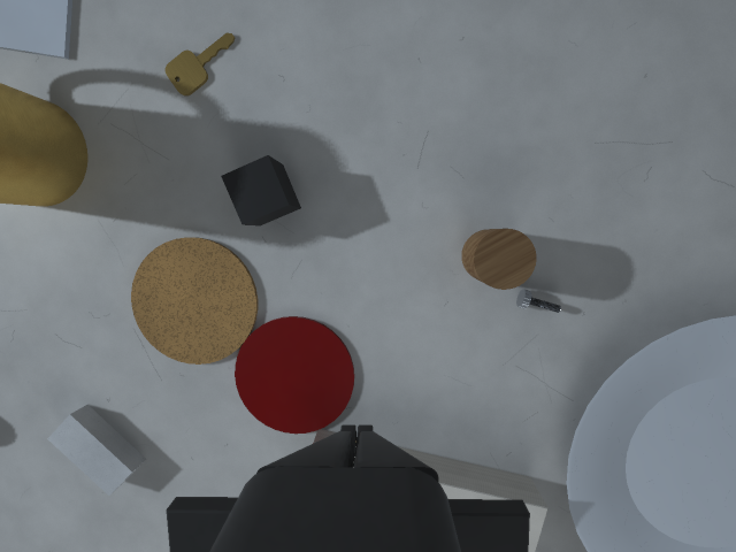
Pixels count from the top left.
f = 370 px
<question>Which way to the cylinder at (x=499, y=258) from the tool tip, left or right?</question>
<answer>Right.</answer>
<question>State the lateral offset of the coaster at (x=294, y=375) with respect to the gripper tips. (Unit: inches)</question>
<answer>2 in left.</answer>
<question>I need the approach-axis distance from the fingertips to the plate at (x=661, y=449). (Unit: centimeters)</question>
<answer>14 cm.</answer>
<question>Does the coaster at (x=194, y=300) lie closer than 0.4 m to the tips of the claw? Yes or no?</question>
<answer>Yes.</answer>
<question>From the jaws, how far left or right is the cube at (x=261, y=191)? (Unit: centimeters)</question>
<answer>7 cm left.</answer>
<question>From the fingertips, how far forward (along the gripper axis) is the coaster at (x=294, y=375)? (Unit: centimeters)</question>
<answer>15 cm.</answer>
